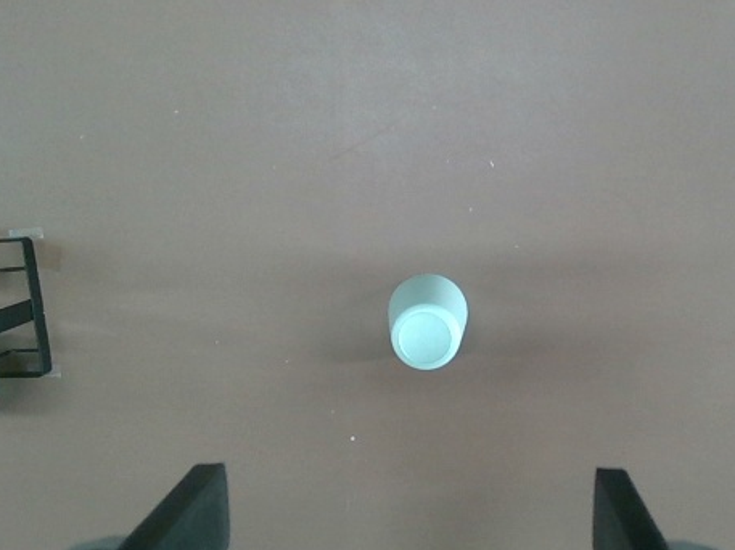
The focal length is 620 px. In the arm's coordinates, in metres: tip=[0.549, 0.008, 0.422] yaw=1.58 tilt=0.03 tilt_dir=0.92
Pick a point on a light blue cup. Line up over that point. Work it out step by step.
Light blue cup: at (428, 311)
Where the gripper would land: (433, 260)
Error right in the image ≈ -0.004 m
Error up in the image ≈ -0.029 m
Image right, in the arm's axes = (cos(yaw), sin(yaw)) = (cos(1.58), sin(1.58)) = (-0.009, 1.000)
Image up, in the arm's axes = (-sin(yaw), cos(yaw)) = (-1.000, -0.009)
Move = error right × image right + error up × image up = -0.004 × (-0.009, 1.000) + (-0.029) × (-1.000, -0.009) = (0.029, -0.004) m
Target = tip + move = (0.549, 0.008) + (0.029, -0.004) = (0.578, 0.004) m
Length of the move = √(0.029² + (-0.004)²) = 0.029 m
Lined up before moving (within 0.02 m)? 0.029 ≥ 0.02, so no
